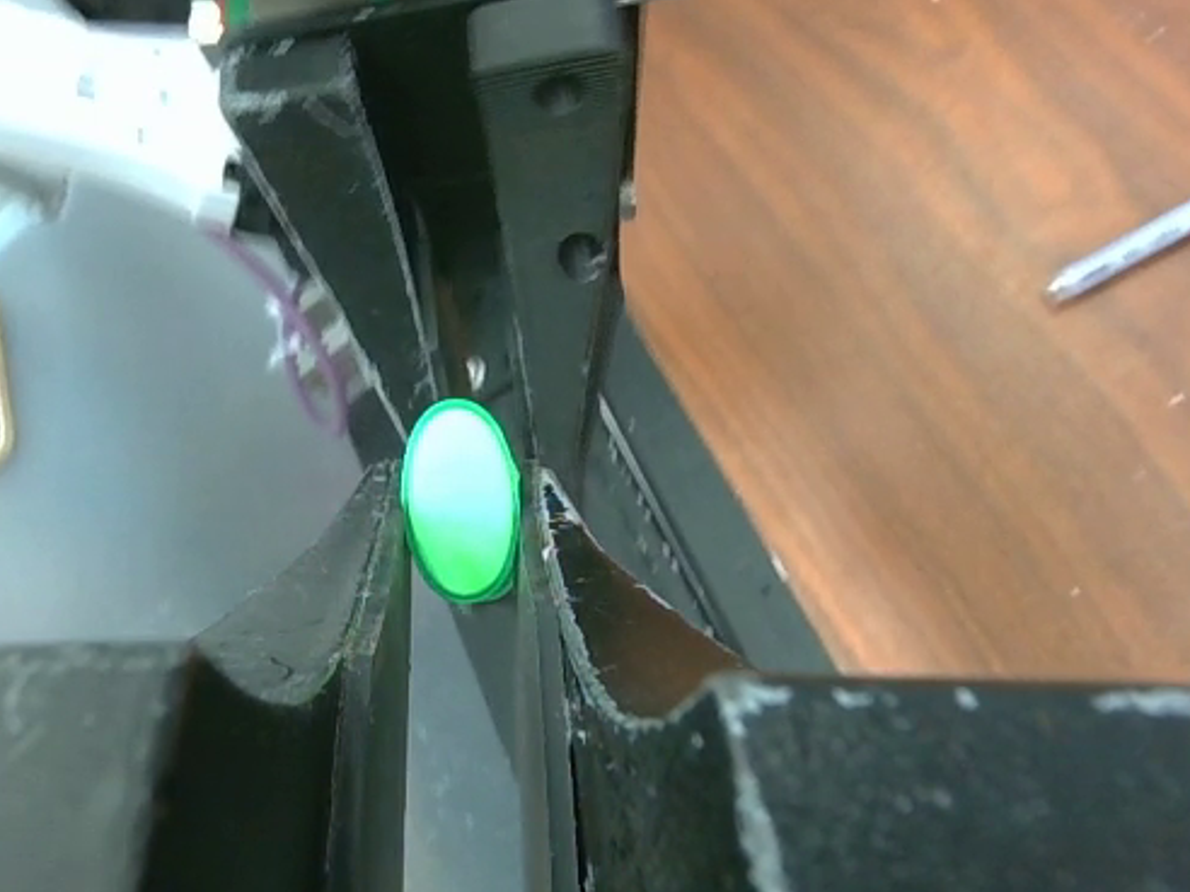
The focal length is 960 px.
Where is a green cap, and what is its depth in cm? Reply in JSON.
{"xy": [460, 489], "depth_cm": 12.8}
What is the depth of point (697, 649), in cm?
8.0
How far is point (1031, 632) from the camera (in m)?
0.344
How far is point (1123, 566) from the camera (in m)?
0.335
